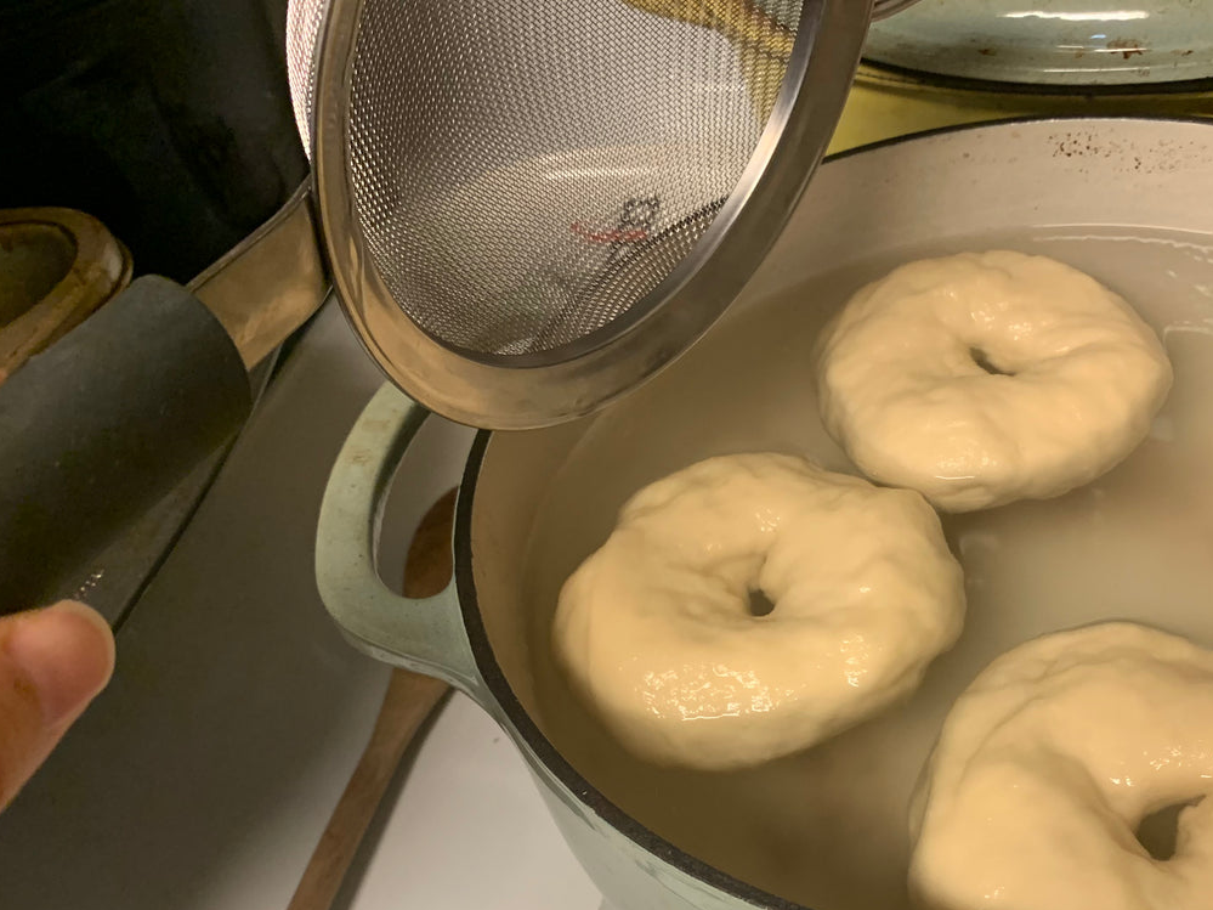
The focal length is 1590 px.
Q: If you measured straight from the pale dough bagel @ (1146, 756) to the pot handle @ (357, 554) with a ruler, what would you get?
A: It's about 180 mm.
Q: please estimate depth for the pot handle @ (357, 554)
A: Roughly 342 mm from the viewpoint.
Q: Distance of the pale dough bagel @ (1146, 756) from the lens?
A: The camera is 358 mm from the pale dough bagel @ (1146, 756).
